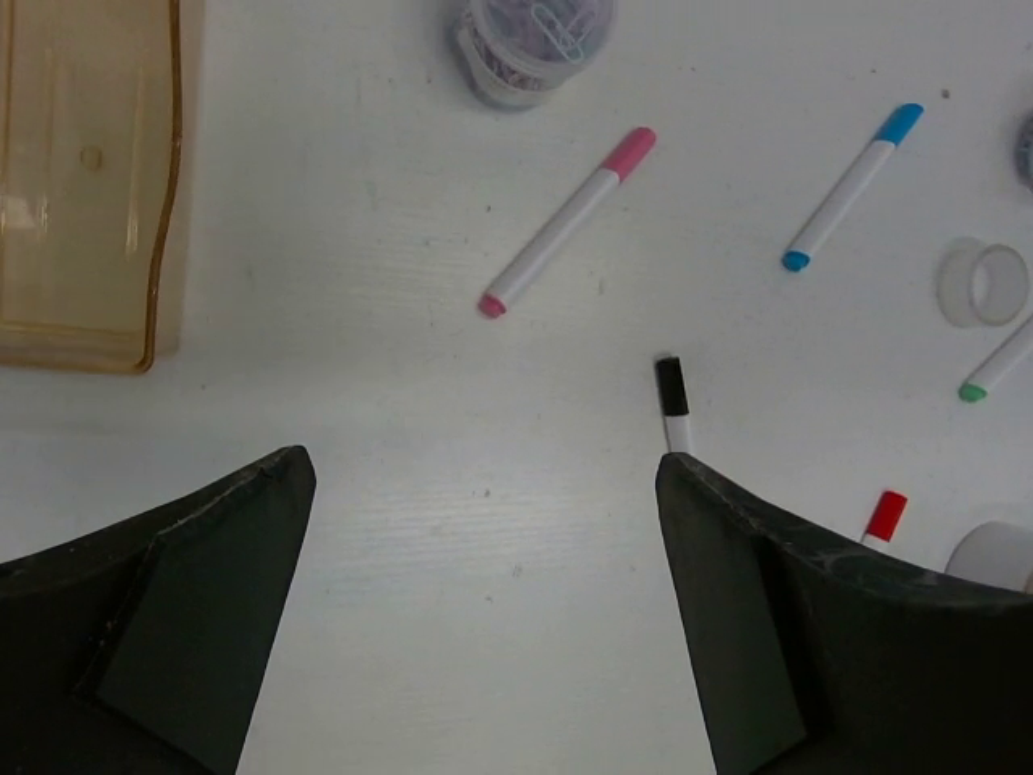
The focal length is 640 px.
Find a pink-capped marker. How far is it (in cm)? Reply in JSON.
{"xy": [522, 273], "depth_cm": 30.6}
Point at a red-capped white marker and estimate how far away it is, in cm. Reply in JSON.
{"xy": [891, 507], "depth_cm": 38.6}
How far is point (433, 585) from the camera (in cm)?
31.3
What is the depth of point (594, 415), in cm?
32.9
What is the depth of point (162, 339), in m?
0.267
